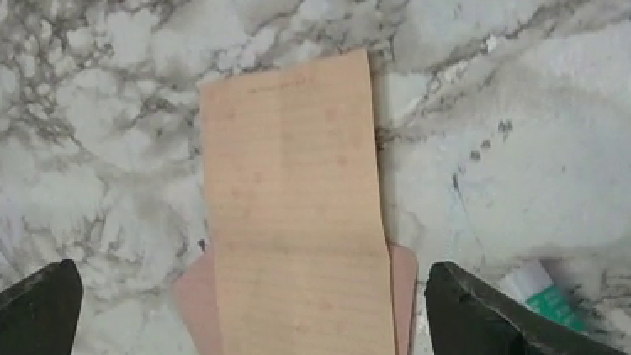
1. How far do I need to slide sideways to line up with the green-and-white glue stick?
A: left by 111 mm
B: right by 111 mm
B
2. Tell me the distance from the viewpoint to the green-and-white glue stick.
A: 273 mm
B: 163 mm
A
